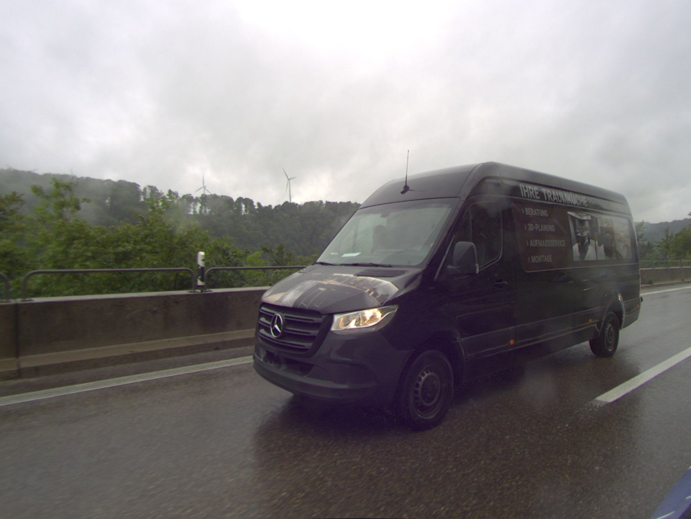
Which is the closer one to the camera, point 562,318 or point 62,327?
point 562,318

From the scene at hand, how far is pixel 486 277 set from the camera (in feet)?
13.3

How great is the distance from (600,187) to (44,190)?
20102 mm

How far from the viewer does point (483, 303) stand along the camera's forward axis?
4.10 meters

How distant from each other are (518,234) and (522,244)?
0.39 ft

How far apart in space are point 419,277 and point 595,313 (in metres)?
3.52

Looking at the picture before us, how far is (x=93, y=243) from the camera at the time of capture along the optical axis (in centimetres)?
1220

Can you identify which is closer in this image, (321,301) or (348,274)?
(321,301)

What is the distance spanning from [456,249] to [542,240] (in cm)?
160

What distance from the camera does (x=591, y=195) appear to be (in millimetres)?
6281

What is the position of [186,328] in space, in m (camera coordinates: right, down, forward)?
(-2.61, 1.09, 7.20)

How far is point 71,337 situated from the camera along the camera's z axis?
6.18 metres

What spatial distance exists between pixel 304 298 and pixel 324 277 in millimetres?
336

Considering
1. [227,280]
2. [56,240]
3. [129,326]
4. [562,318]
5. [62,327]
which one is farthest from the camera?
[227,280]

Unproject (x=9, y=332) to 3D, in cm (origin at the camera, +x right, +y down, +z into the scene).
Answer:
(-439, 92, 577)

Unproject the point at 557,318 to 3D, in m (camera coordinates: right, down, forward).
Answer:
(2.65, 0.71, 5.27)

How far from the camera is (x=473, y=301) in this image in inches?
164

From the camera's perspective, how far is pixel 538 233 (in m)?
5.01

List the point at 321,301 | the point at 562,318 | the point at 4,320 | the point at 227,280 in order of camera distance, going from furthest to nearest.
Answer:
the point at 227,280, the point at 4,320, the point at 562,318, the point at 321,301

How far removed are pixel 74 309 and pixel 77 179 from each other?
46.4 feet

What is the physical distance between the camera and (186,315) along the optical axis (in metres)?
7.20

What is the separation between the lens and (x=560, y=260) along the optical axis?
530cm
